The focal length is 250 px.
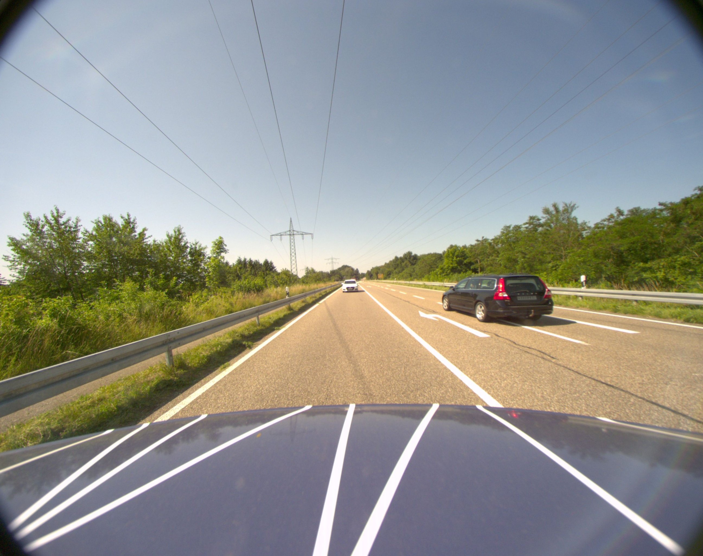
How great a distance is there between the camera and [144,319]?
8.61m

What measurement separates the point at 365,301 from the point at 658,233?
64.7 feet

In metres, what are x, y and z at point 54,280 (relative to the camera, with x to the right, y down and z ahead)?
(-21.65, 0.00, 17.88)

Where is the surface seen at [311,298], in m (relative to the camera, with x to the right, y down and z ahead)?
(-3.29, 1.39, 19.60)

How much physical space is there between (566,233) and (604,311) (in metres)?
20.9

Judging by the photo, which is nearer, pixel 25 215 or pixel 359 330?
pixel 359 330

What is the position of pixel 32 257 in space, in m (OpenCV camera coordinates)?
(-20.78, -1.50, 15.99)

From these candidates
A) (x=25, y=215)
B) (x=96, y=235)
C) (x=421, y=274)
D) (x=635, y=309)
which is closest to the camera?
(x=635, y=309)

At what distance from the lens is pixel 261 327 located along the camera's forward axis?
336 inches

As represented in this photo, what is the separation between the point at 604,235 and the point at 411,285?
24034 millimetres

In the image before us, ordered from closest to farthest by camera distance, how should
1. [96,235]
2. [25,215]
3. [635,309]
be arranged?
[635,309] < [25,215] < [96,235]

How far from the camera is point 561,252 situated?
953 inches

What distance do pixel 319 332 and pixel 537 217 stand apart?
95.4ft

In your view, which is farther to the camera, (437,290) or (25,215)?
(437,290)

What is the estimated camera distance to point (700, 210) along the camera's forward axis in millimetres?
12095

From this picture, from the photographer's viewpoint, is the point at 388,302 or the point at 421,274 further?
the point at 421,274

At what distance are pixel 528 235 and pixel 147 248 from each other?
36.8 metres

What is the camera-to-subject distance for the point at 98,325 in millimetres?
6807

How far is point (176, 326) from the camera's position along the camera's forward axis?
365 inches

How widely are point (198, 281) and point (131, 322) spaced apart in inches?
610

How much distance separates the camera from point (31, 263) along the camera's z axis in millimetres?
15992

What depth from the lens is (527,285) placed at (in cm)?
605

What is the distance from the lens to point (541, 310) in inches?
222
